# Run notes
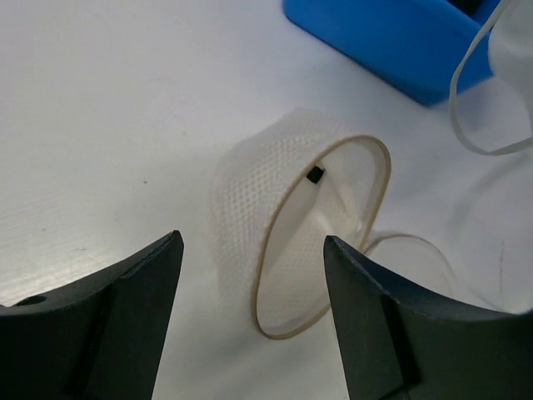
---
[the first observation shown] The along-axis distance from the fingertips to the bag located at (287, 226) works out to 10.5 centimetres.
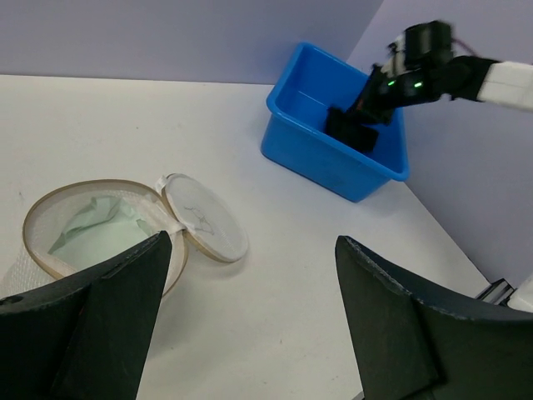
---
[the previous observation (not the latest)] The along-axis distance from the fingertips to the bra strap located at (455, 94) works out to 27.8 centimetres.
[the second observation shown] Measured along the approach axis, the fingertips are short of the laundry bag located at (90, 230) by 12.7 centimetres.
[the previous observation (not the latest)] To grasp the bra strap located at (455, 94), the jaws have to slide right.
